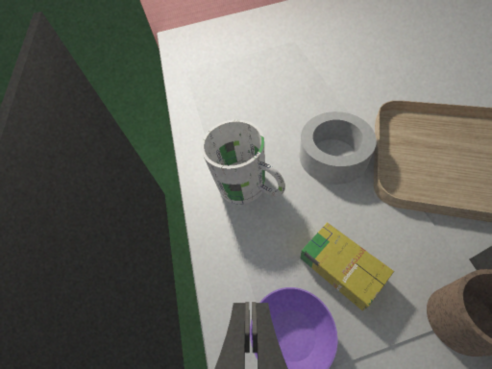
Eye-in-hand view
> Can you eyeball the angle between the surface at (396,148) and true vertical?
About 90 deg.
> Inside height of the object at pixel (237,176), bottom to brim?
About 0.100 metres.
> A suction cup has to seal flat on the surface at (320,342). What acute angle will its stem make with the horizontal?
About 45 deg.
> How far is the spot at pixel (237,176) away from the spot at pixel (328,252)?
About 0.152 metres.
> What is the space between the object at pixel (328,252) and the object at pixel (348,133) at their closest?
About 0.084 metres.
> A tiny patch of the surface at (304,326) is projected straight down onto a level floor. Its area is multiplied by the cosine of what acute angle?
About 0 deg.
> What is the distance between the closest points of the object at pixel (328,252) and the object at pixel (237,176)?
About 0.071 metres.
